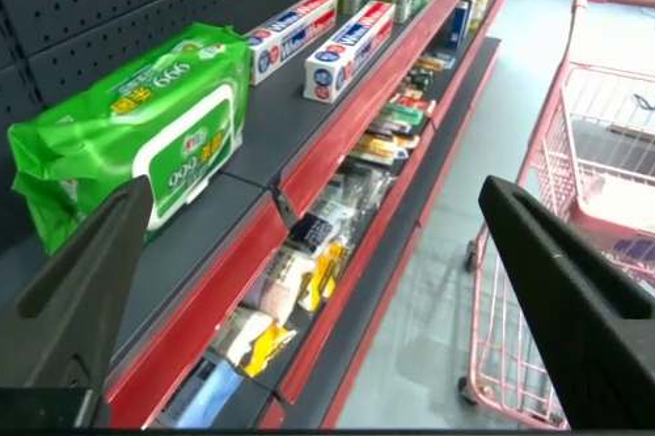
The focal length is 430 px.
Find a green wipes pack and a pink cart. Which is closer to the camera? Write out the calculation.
Green wipes pack: pixel (151, 123), depth ≈ 27.6 cm
Pink cart: pixel (588, 135), depth ≈ 192.3 cm
Comparison: 27.6 < 192.3
Closer to the camera: green wipes pack
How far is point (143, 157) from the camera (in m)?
0.27
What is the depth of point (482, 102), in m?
2.12
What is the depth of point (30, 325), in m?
0.08
